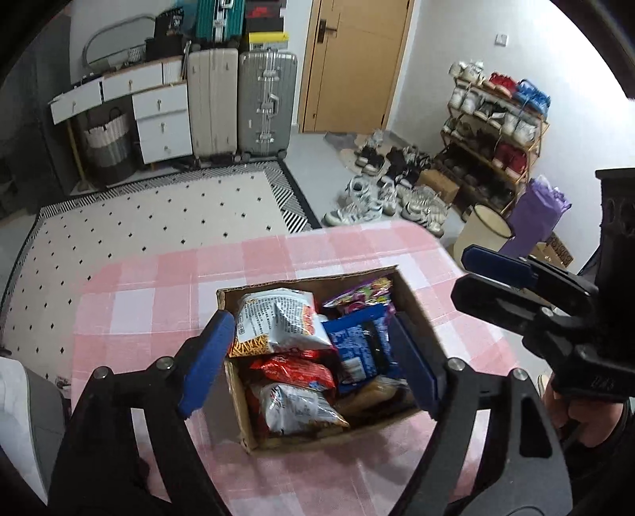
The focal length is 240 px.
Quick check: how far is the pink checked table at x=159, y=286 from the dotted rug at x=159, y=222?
Approx. 0.901m
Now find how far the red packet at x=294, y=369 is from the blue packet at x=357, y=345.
Approx. 0.061m
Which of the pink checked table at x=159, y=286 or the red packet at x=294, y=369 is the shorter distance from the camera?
The red packet
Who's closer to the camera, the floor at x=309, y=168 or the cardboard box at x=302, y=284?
The cardboard box
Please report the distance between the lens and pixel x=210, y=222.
Approx. 1.075m
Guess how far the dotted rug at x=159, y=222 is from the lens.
Approx. 1.033m
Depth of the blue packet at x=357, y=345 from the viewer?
Approx. 0.206m
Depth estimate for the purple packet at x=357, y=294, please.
Approx. 0.246m
